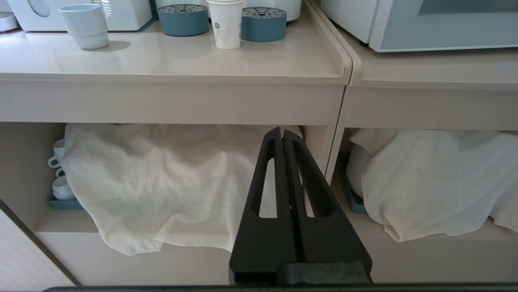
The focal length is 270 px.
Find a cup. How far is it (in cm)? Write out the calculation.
Position in the image: (83, 15)
Opposite edges: (68, 31), (105, 20)
Span in the image = √((105 - 68)² + (31 - 20)²) = 39 px
True span ≈ 7.3 cm
Depth = focal length × true span / span in the image = 270 × 7.3 / 39 = 50.5 cm
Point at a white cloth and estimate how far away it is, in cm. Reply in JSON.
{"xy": [159, 177], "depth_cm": 74.7}
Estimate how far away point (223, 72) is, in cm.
46.6
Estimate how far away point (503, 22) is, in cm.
52.2
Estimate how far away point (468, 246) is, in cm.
79.6
